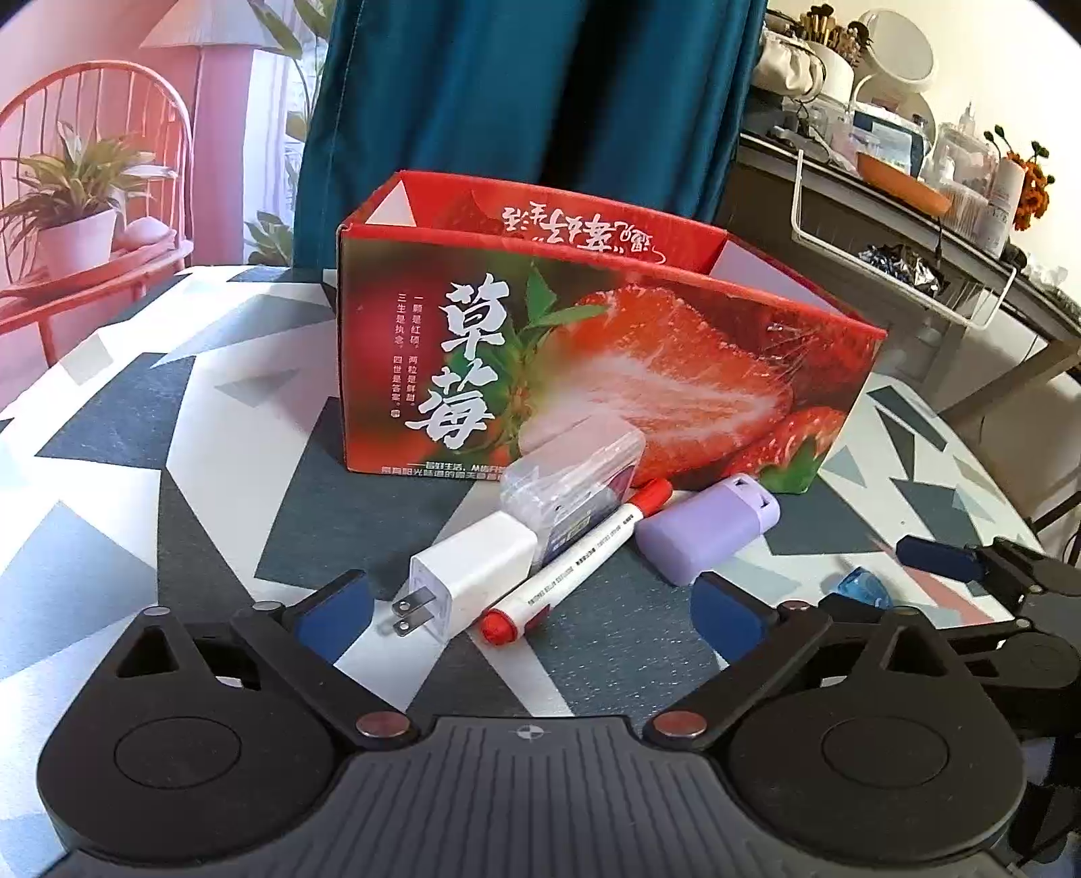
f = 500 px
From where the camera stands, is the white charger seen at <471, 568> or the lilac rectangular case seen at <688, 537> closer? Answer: The white charger, I think.
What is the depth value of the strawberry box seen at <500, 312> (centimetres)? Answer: It's 21.0 centimetres away.
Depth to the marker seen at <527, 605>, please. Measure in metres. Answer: I'd say 0.191 metres.
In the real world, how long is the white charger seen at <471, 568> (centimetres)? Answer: Probably 6.5 centimetres.
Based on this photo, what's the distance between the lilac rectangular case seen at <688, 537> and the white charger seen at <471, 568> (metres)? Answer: Looks like 0.112 metres.
